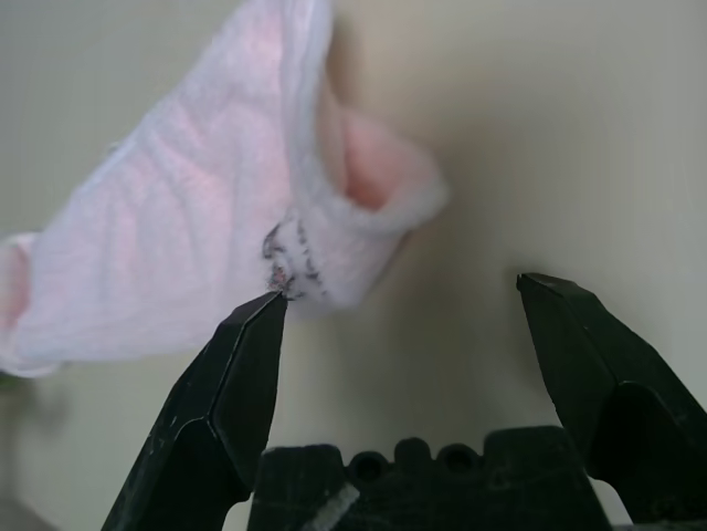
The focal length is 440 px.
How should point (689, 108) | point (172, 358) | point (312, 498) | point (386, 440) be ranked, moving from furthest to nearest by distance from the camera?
point (172, 358), point (386, 440), point (689, 108), point (312, 498)

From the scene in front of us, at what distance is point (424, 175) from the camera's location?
6.03 inches

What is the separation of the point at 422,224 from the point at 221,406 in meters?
0.098

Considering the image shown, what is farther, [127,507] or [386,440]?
[386,440]

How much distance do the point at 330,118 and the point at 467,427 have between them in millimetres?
120

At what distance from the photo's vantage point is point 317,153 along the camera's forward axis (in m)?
0.155

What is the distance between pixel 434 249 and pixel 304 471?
10.4cm

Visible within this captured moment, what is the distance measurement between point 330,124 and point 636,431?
0.430 feet

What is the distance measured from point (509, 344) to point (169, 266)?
0.154 metres

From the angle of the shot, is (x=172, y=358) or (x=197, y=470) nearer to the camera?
(x=197, y=470)

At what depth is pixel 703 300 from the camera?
0.113m

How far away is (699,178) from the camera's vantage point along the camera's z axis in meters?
0.113

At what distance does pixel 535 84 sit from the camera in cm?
13.5

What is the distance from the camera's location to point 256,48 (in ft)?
0.571

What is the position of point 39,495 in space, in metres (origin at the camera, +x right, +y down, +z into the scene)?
(-0.235, 0.175, 0.327)

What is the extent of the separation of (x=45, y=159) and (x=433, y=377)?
1.072 ft

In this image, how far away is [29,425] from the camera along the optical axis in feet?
1.109

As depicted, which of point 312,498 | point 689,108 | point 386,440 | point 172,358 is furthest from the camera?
point 172,358

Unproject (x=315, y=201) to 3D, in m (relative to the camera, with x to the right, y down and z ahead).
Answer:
(-0.011, -0.022, 0.151)

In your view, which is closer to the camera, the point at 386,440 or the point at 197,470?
the point at 197,470

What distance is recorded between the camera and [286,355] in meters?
0.191

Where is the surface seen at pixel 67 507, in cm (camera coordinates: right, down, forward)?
(-19.7, 17.0, 30.2)

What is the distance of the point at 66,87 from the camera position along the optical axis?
30.2 cm
